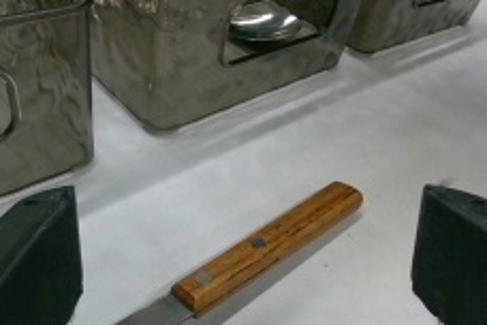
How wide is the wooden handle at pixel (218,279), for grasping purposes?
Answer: 0.5 in.
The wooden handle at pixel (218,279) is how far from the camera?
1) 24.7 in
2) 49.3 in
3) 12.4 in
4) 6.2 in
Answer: 4) 6.2 in
